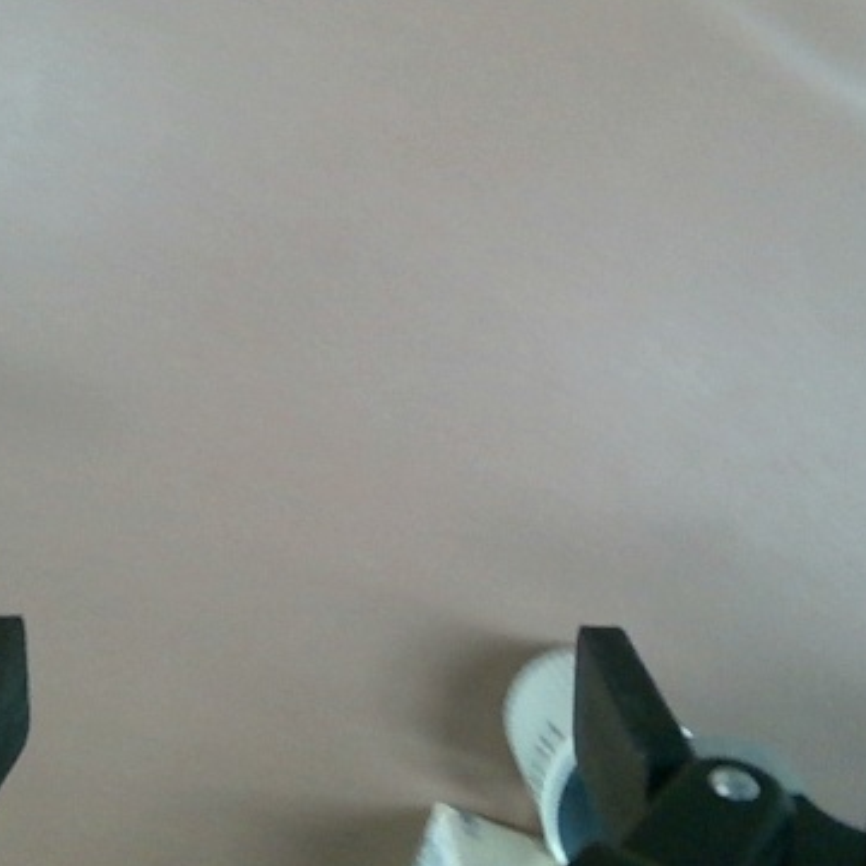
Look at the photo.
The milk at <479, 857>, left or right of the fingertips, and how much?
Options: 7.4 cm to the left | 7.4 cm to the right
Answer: 7.4 cm to the right
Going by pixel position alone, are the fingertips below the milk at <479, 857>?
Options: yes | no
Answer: no
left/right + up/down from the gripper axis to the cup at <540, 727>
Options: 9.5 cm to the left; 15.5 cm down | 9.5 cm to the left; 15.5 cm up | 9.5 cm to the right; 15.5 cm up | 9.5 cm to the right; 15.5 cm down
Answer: 9.5 cm to the right; 15.5 cm down
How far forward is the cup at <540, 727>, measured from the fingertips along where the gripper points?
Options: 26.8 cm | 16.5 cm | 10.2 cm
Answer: 26.8 cm
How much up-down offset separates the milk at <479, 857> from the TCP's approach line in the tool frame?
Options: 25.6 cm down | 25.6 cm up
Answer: 25.6 cm down
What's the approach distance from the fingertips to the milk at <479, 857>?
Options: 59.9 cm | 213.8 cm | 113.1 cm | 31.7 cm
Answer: 31.7 cm
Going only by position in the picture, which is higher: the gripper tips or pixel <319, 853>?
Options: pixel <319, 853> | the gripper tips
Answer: the gripper tips
